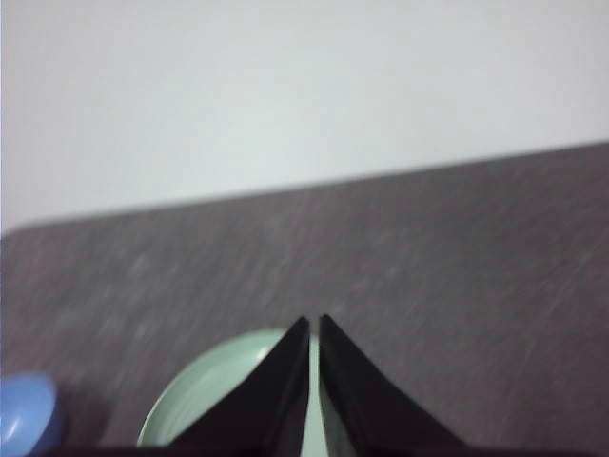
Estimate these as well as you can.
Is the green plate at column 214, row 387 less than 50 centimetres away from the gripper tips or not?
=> Yes
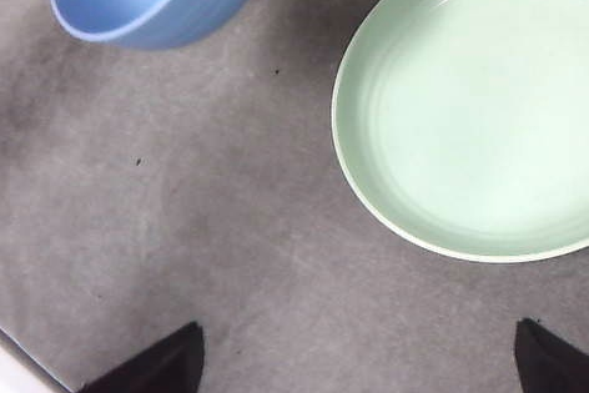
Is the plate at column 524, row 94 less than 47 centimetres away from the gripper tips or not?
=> Yes
